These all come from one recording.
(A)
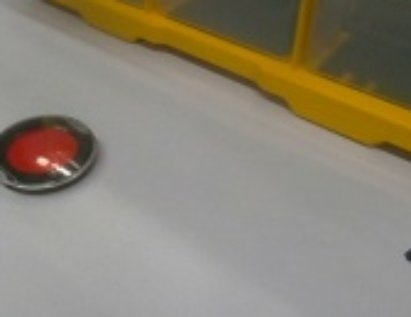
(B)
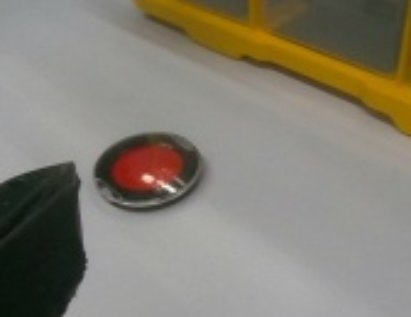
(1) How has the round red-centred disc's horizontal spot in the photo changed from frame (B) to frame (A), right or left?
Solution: left
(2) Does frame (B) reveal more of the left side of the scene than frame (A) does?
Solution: yes
